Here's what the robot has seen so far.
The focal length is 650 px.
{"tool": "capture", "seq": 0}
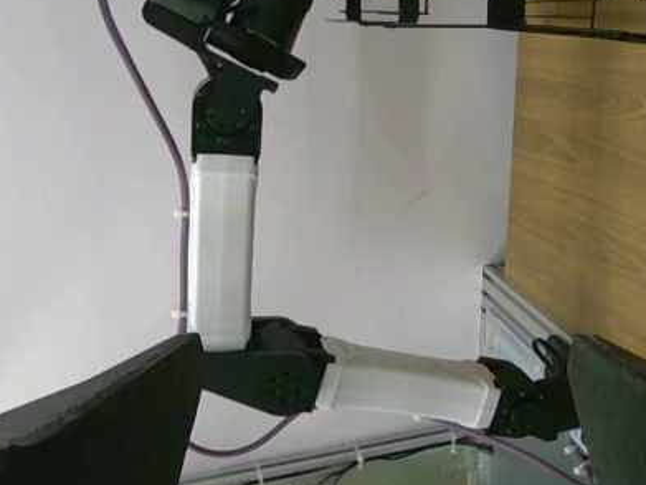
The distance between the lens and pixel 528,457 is 90.2 centimeters.
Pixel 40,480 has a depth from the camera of 8.5 centimeters.
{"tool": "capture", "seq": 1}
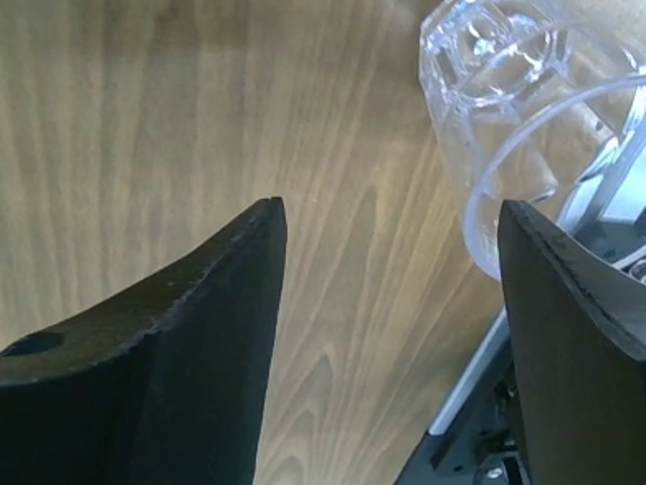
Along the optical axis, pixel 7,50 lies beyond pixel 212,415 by 6.9 centimeters.
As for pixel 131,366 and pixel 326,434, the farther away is pixel 326,434.
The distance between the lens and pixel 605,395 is 7.7 centimeters.
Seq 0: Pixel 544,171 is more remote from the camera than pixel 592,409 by 67.1 centimeters.
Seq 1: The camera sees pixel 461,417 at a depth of 36.0 centimeters.
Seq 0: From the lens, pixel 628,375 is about 11.1 centimeters away.
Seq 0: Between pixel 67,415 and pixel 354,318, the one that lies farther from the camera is pixel 354,318.
